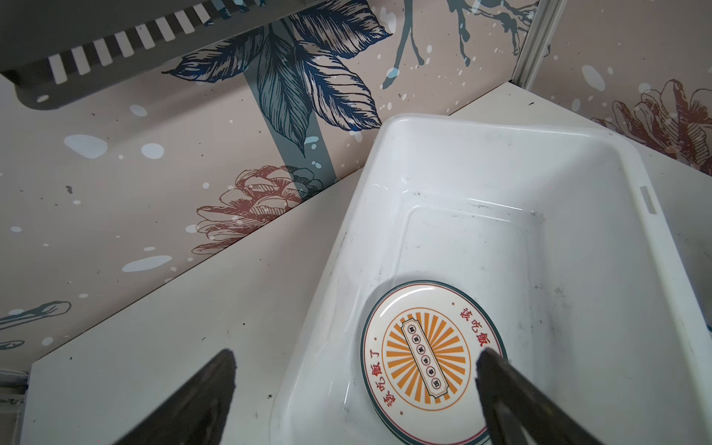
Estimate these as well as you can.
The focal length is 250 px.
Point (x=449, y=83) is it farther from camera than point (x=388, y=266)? Yes
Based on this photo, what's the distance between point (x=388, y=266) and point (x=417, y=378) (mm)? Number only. 152
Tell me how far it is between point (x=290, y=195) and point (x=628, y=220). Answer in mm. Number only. 486
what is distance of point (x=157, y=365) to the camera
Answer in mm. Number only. 378
